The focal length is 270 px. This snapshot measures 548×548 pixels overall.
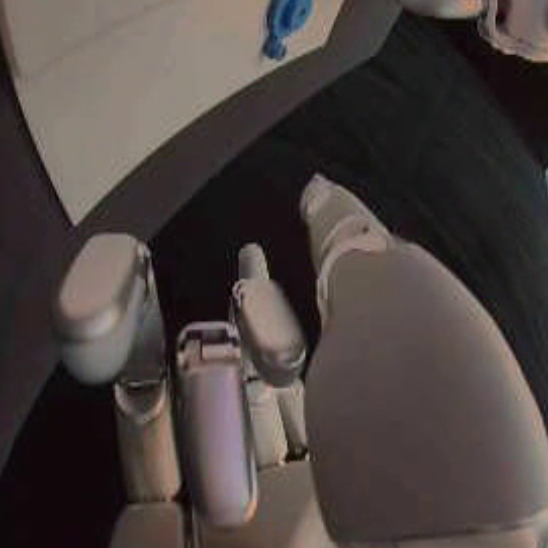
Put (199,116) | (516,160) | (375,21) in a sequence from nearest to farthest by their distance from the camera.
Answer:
(199,116), (375,21), (516,160)

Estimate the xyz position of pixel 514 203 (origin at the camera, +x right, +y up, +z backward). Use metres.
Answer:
(1.466, 0.394, -1.257)

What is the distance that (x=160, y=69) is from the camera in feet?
0.581

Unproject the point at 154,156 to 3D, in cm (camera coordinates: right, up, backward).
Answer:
(-11.6, 8.9, -24.7)

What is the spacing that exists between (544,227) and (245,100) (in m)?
2.211

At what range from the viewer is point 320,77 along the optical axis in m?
0.485

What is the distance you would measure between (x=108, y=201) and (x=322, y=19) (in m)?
0.314

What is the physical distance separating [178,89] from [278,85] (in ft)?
0.669

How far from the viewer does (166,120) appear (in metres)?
0.221

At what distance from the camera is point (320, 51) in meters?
0.392

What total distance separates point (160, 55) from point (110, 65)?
4.2 cm

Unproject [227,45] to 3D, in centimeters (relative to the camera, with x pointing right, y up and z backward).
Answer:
(-4.7, 16.2, -21.7)

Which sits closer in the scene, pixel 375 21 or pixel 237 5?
pixel 237 5

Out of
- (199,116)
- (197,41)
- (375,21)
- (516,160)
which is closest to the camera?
(197,41)

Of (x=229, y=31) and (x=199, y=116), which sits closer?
(x=229, y=31)

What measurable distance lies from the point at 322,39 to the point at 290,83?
7.4cm

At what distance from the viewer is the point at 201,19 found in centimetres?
17.3

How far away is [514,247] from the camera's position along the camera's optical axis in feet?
3.681

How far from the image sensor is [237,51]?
235 millimetres

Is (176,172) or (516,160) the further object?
(516,160)

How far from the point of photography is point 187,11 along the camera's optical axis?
15.7cm

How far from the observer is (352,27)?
415 millimetres

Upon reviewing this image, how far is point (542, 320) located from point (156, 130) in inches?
71.64
